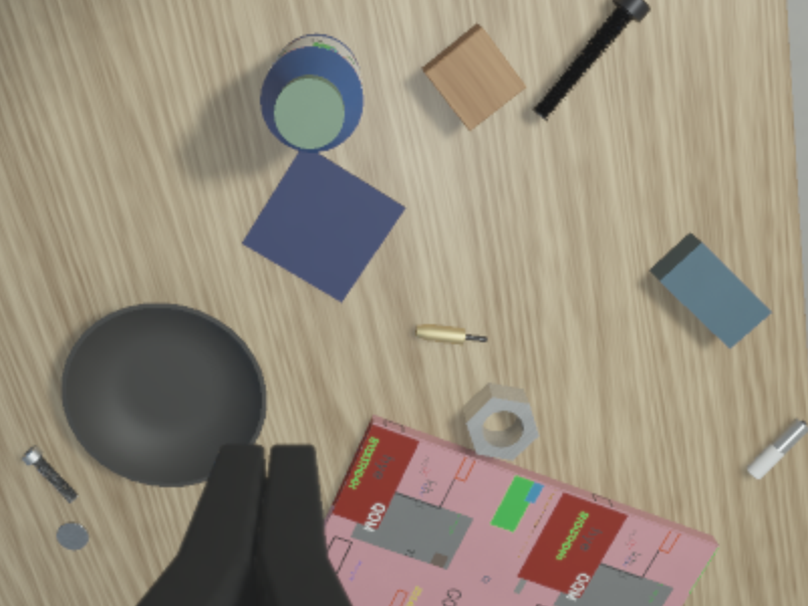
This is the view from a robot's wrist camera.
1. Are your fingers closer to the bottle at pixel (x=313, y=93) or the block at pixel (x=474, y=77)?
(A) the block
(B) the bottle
B
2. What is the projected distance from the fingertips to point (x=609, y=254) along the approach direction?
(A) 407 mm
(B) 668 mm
A
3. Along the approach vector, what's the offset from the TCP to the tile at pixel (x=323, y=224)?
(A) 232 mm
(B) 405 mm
B
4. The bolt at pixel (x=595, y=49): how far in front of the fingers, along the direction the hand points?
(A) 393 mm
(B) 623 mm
A
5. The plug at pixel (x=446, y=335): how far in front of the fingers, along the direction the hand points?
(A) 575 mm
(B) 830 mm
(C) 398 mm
C
